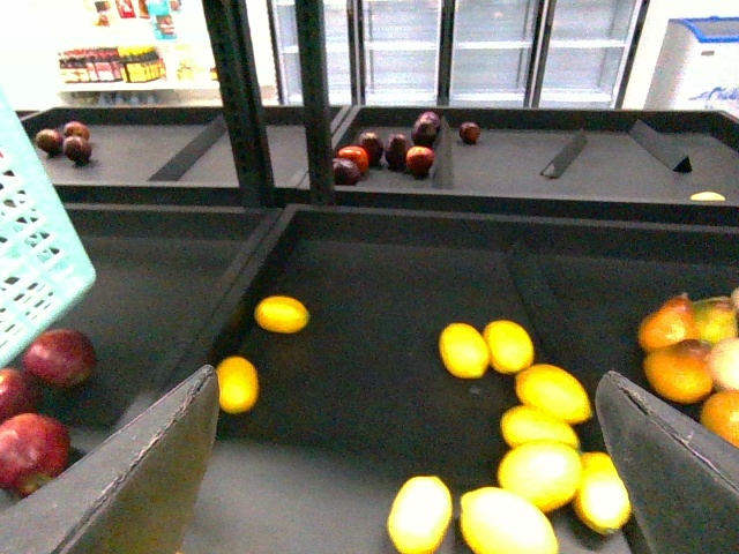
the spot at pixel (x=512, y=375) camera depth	0.649 m
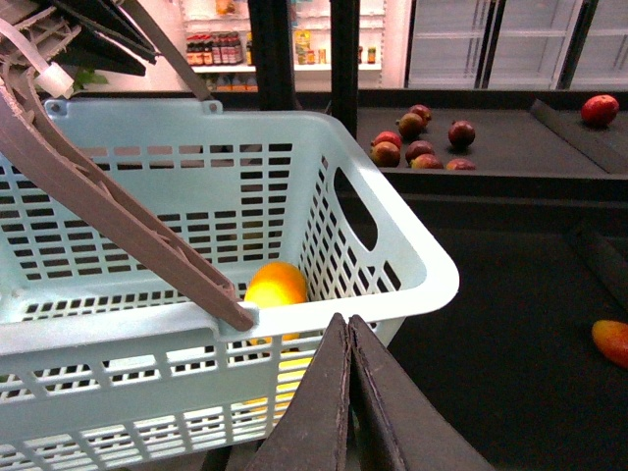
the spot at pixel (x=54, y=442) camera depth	0.226 m
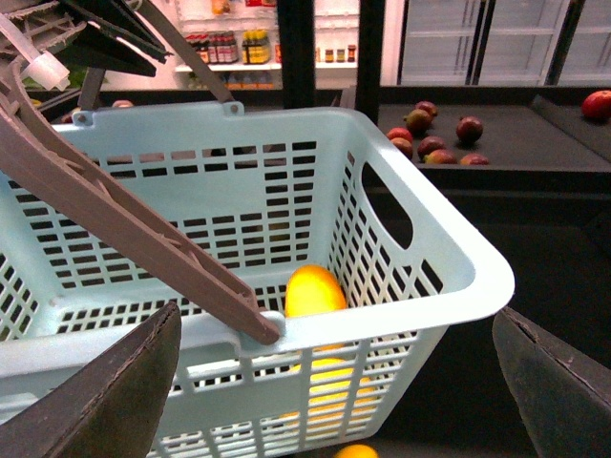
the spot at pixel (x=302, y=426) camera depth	0.261 m
